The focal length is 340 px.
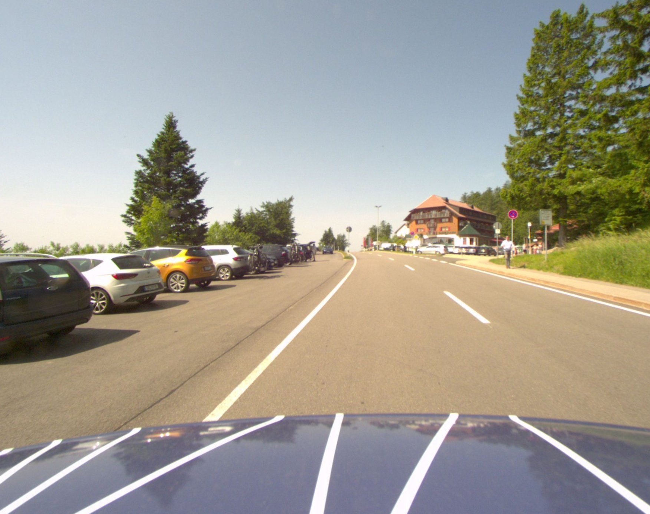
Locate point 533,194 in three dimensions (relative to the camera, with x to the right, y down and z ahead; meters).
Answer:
(16.16, -4.79, 25.20)

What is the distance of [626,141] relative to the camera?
732 inches

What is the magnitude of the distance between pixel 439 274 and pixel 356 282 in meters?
5.05

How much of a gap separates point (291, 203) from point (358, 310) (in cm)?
4714

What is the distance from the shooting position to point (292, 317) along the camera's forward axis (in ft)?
25.5

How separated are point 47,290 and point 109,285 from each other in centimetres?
231

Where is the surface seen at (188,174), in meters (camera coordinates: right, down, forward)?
(-9.89, -6.03, 25.02)

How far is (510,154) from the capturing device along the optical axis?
26.4 meters

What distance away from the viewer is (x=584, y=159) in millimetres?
22328

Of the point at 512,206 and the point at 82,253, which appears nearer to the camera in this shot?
the point at 512,206

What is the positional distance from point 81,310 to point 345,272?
13.3 meters

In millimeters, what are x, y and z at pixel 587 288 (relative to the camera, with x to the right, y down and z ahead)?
(8396, 991, 10444)

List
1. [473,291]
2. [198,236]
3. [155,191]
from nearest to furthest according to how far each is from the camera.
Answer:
1. [473,291]
2. [155,191]
3. [198,236]

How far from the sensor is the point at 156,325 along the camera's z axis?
298 inches

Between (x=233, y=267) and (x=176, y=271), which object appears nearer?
(x=176, y=271)

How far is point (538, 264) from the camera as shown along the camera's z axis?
17196 millimetres

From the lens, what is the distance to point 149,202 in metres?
22.8

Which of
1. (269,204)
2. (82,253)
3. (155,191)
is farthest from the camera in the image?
(269,204)

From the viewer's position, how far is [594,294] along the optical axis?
8976 mm

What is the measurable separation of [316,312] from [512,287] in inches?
300

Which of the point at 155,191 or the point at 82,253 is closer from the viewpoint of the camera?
the point at 155,191

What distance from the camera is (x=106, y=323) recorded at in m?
7.88

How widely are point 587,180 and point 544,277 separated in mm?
13012
